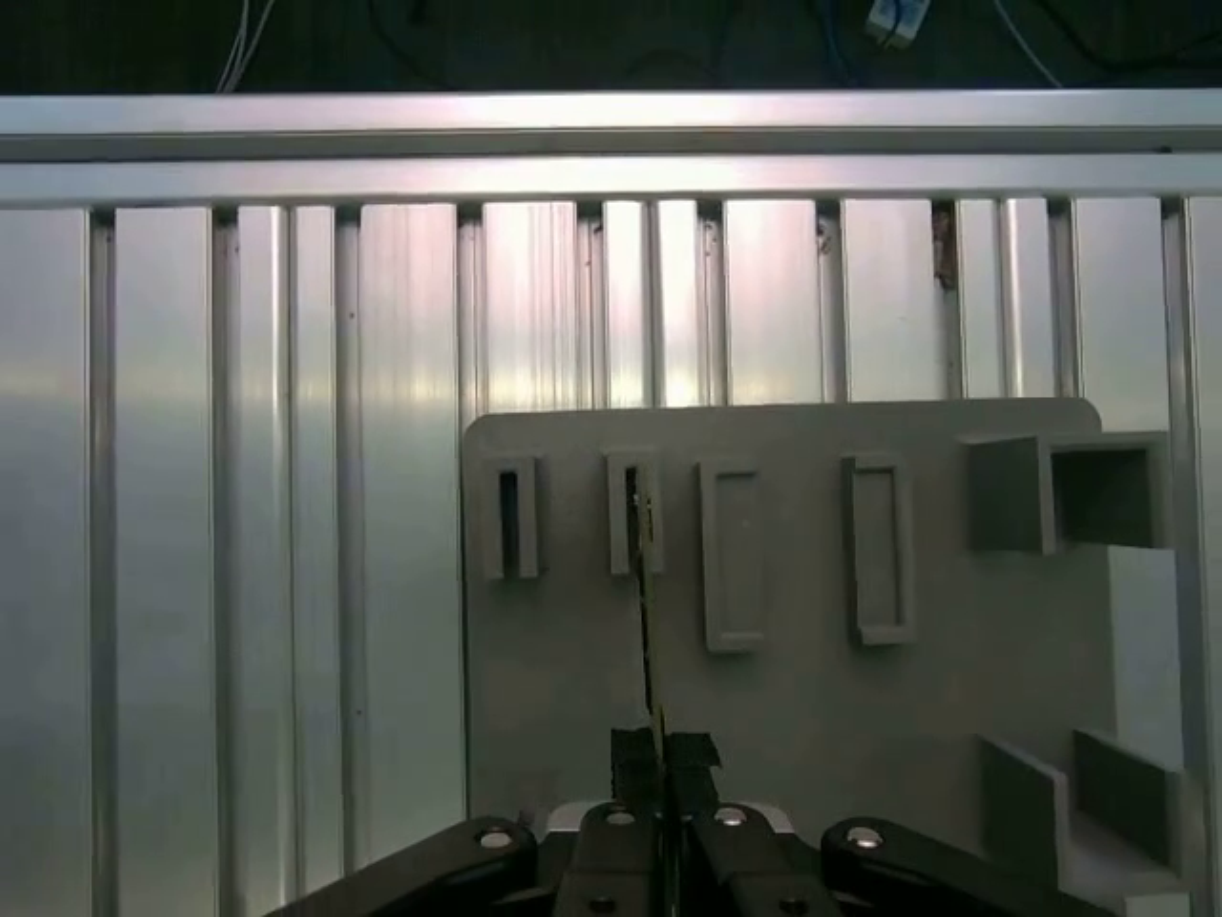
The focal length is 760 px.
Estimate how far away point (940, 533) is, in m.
0.241
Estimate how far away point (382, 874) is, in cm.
9.6
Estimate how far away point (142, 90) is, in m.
1.097
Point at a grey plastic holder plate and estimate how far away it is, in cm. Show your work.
Pixel: (842, 640)
Edge pixels: (469, 639), (1108, 621)
Span in the image = √((1108 - 469)² + (639 - 621)²) = 639 px
Actual span ≈ 20.6 cm
Distance from the camera = focal length × actual span / span in the image = 760 × 20.6 / 639 = 24.5 cm
